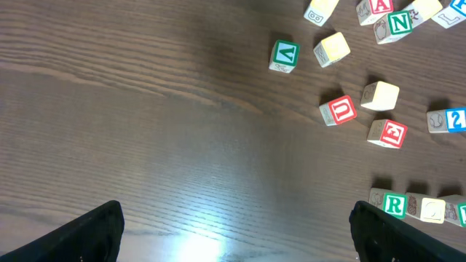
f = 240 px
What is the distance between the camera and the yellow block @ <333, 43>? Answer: 299 millimeters
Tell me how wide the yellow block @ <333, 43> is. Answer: 30 millimeters
